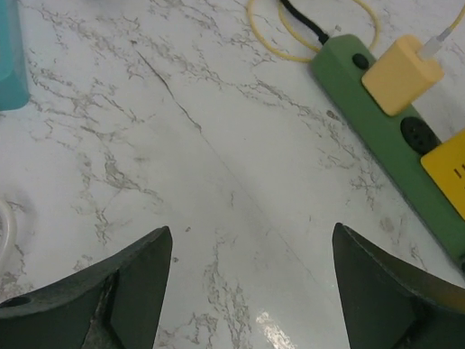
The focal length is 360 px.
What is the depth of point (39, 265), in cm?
21.6
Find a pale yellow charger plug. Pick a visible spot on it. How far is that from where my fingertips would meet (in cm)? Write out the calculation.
Where the fingertips would meet: pixel (250, 235), depth: about 14.9 cm
Pale yellow charger plug: pixel (400, 77), depth: about 25.6 cm
Forward = object depth - fingertip depth = 25.6 - 14.9 = 10.7 cm
Right of the fingertips: about 10.8 cm
Down from the fingertips: about -10.2 cm
Straight-line distance = sqrt(forward^2 + right^2 + down^2) = sqrt(10.7^2 + 10.8^2 + (-10.2)^2) = 18.3 cm
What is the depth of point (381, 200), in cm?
29.6
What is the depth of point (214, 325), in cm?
22.9
